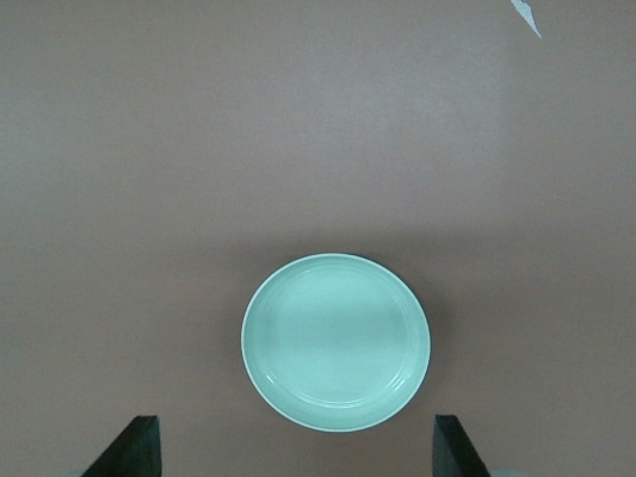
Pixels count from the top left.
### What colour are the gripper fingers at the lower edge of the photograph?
The gripper fingers are black.

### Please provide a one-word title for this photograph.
Tableware

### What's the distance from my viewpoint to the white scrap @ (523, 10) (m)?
0.434

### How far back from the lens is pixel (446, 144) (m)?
0.460

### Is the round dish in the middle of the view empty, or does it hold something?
The round dish is empty.

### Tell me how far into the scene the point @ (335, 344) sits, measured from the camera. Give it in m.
0.498

